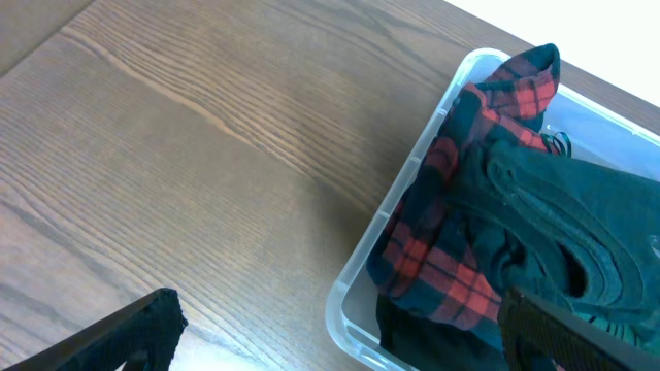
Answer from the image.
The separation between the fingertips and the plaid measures 16 cm.
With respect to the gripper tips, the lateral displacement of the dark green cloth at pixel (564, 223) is 14 cm to the right.
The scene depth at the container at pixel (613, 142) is 29 cm.
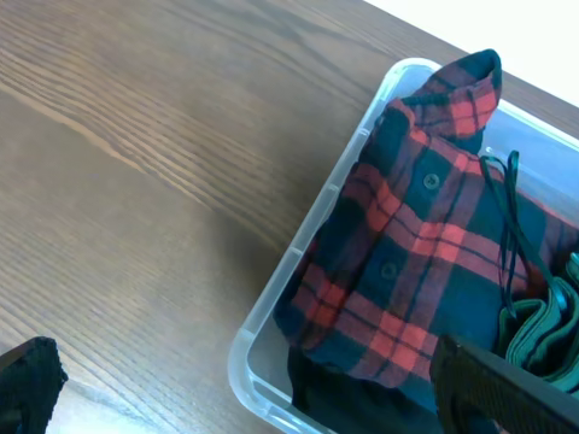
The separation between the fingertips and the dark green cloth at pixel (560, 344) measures 24 cm.
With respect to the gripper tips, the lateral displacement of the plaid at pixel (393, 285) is 10 cm to the right.
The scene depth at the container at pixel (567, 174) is 30 cm.
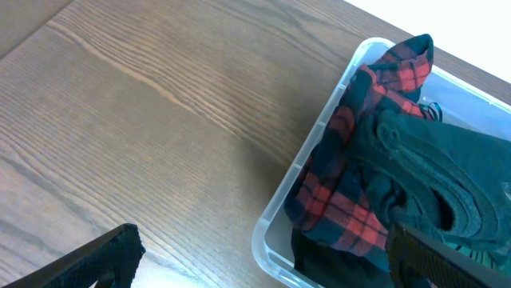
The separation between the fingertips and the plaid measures 16 cm.
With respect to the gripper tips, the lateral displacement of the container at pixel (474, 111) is 25 cm to the right.
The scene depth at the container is 29 cm.
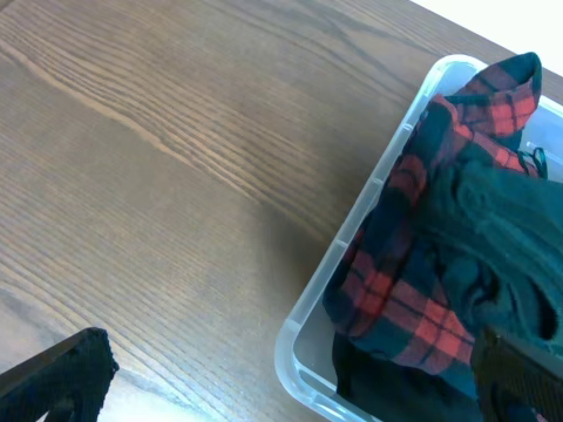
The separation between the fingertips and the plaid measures 16 cm.
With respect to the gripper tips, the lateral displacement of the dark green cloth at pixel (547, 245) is 15 cm to the right.
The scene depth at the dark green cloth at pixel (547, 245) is 21 cm.
